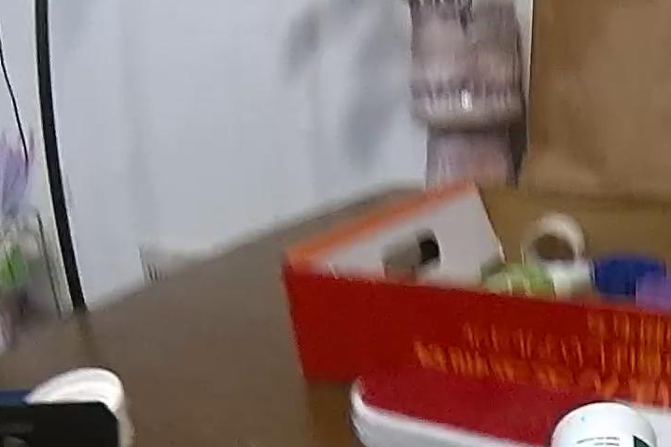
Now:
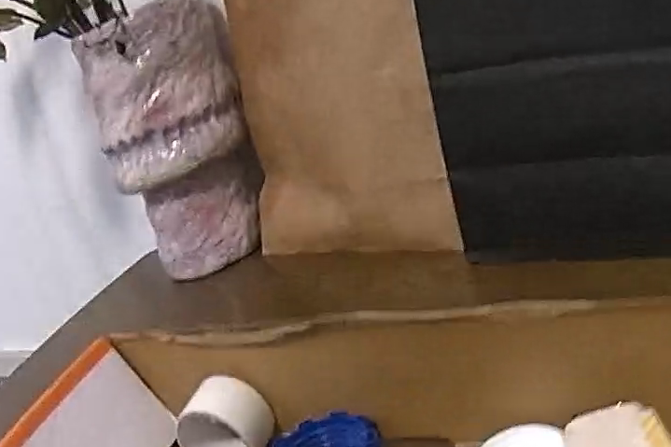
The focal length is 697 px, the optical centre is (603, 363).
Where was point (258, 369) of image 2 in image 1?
[584, 218]
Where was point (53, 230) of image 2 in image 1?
[290, 149]
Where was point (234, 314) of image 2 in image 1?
hidden
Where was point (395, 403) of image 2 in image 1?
out of view
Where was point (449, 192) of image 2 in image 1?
out of view
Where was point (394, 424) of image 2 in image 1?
out of view
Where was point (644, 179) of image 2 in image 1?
out of view
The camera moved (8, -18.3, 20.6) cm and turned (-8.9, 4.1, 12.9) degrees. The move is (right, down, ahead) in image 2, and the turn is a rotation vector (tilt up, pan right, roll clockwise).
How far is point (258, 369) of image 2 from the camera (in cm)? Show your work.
Match in image 1: (584, 218)
Lens distortion: too large to triangulate
Depth ≈ 29.4 cm
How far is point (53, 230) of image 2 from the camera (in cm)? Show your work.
Match in image 1: (290, 149)
Lens distortion: too large to triangulate
Depth ≈ 69.1 cm
